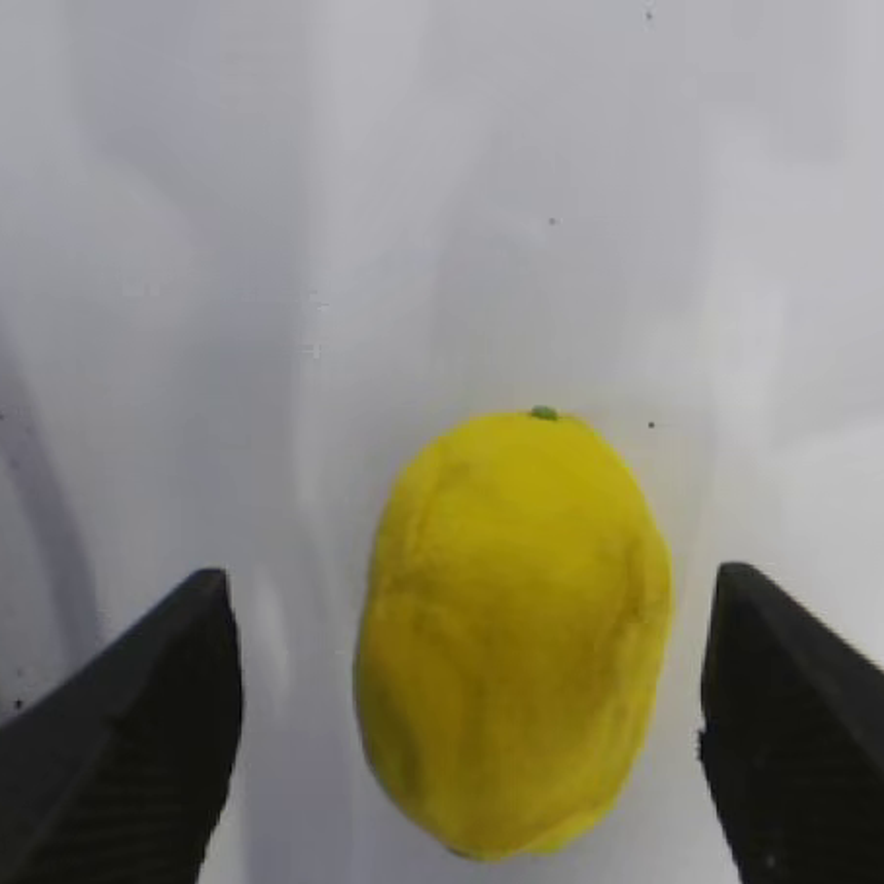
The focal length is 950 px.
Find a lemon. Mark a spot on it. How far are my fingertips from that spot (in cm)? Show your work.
Where the fingertips would meet: at (464, 631), depth ≈ 12.1 cm
Lemon: at (511, 627), depth ≈ 12.9 cm
Ahead = object depth - fingertip depth = 12.9 - 12.1 = 0.8 cm
Right of the fingertips ≈ 0.6 cm
Down from the fingertips ≈ 0.1 cm
Straight-line distance = √(ahead² + right² + down²) = √(0.8² + 0.6² + 0.1²) = 1.0 cm
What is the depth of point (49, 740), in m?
0.08
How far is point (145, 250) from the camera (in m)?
0.19
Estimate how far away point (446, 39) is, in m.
0.17
